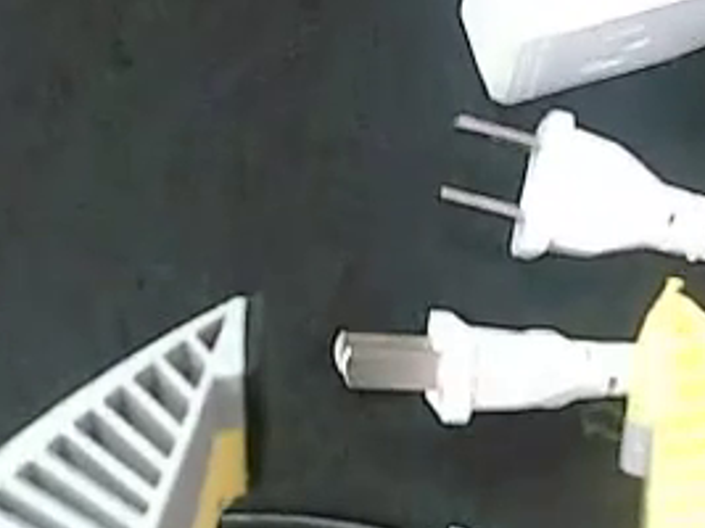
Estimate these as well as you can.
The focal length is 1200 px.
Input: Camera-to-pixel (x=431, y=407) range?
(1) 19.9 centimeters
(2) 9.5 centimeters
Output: 1
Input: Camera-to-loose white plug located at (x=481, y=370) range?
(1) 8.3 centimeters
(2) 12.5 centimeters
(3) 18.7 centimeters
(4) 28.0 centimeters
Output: 3
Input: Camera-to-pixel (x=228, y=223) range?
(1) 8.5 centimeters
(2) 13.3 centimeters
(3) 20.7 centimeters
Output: 3
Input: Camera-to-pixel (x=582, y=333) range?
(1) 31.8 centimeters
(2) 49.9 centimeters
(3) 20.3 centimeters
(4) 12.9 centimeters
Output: 3
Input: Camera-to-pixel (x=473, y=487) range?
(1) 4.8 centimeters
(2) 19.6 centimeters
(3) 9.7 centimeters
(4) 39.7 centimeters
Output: 2
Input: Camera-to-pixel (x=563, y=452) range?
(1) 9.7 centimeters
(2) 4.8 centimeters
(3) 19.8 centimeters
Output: 3
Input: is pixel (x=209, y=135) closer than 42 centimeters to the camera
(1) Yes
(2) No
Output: 1
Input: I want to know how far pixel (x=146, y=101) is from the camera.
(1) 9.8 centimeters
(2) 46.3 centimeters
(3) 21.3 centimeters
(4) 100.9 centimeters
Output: 3
